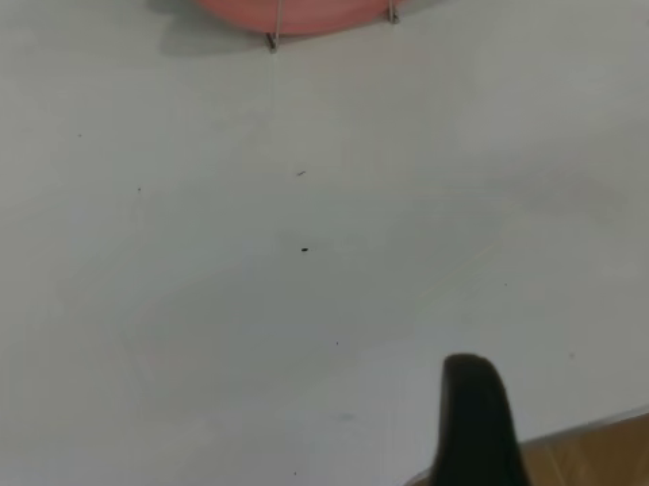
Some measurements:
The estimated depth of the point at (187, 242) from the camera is 47.9 cm.
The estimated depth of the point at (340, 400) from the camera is 43.8 cm.
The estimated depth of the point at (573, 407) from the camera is 43.6 cm.
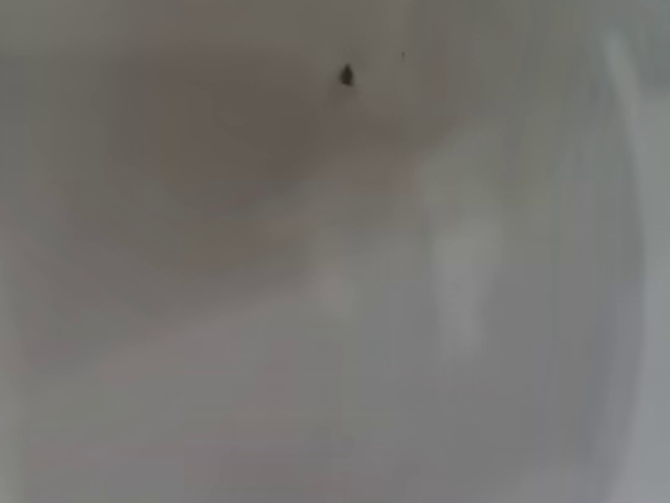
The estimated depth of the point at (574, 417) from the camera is 36.5 cm.
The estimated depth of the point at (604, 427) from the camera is 37.2 cm.
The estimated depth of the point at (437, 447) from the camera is 33.1 cm.
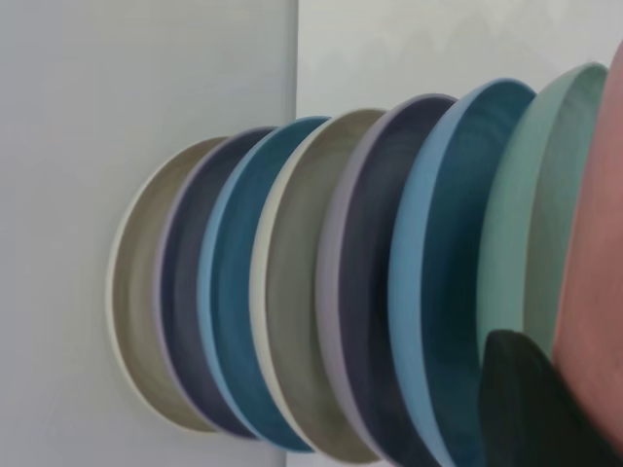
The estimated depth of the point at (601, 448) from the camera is 8.9 cm.
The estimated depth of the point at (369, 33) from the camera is 47.3 cm.
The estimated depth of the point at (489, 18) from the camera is 41.9 cm.
